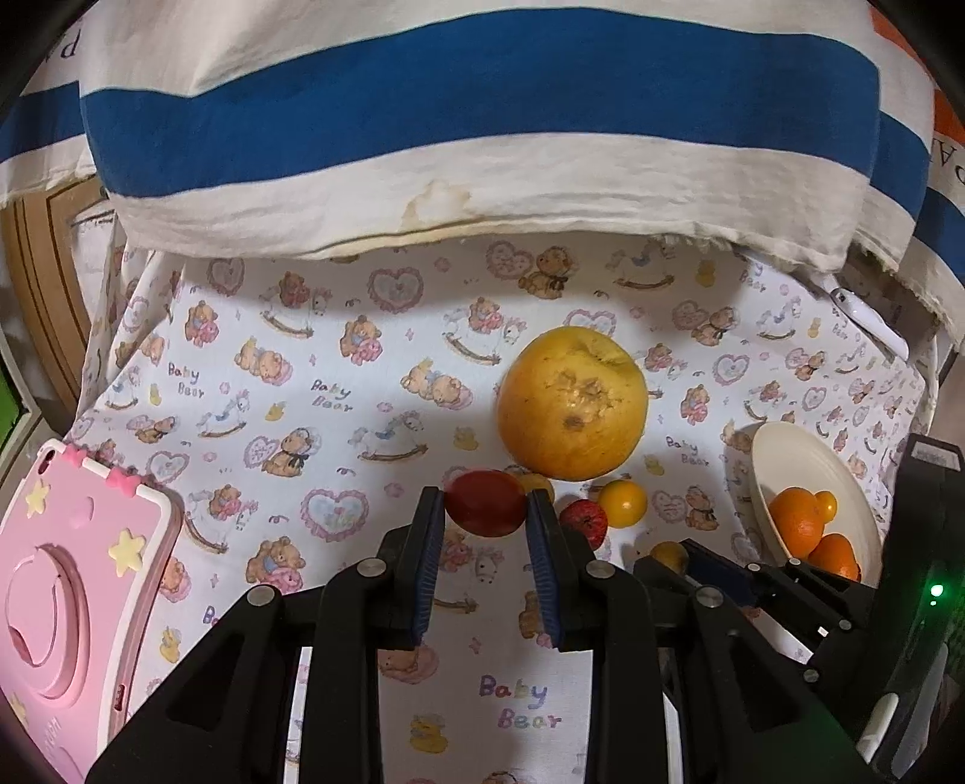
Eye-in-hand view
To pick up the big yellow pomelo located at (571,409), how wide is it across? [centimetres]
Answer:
8.0 cm.
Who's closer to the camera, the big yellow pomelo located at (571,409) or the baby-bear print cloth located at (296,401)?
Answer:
The big yellow pomelo.
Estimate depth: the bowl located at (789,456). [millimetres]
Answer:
250 mm.
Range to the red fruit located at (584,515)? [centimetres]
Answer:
17.4 cm.
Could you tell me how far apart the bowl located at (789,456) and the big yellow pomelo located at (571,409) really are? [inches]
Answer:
10.1 in.
